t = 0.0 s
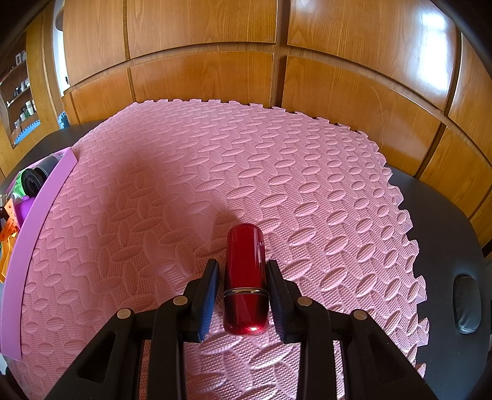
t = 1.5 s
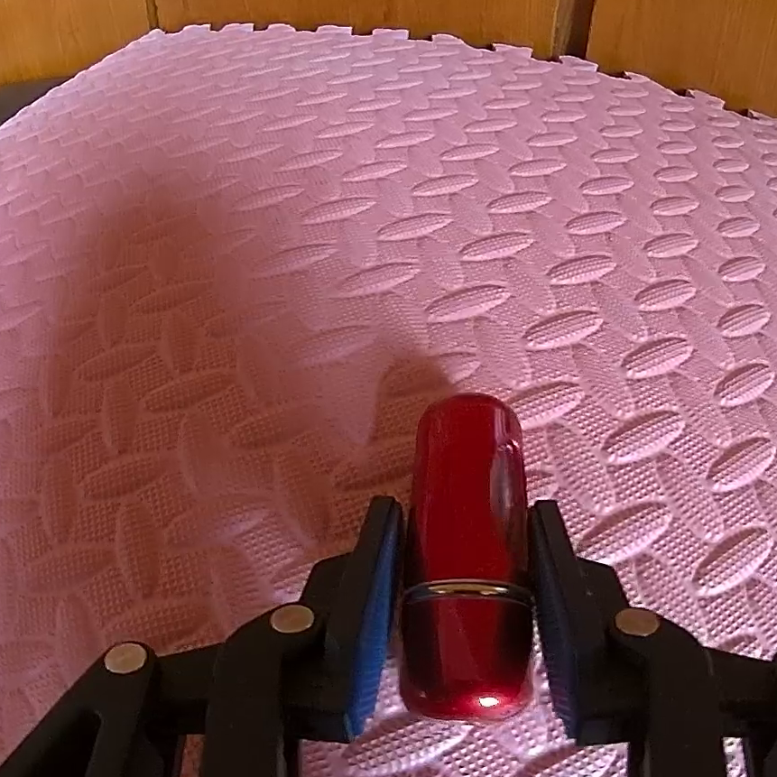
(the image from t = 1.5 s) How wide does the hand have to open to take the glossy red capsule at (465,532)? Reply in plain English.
Looks like 2.5 centimeters.
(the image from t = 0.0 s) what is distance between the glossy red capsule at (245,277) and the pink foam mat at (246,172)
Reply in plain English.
Approximately 12.4 centimeters.
